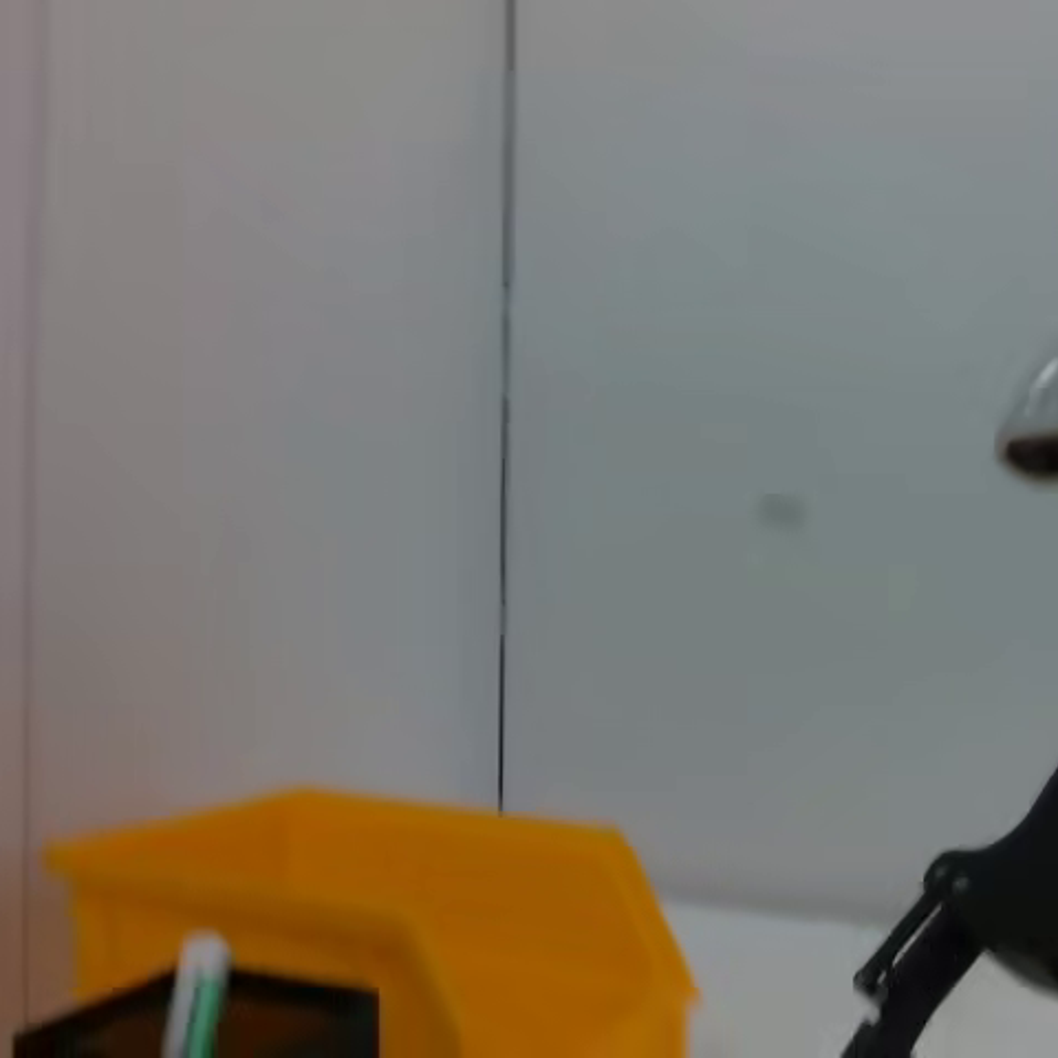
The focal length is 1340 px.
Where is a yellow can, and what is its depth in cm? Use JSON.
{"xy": [411, 893], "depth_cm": 58.9}
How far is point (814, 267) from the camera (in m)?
0.849
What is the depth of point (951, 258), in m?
0.819
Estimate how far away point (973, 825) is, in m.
0.812
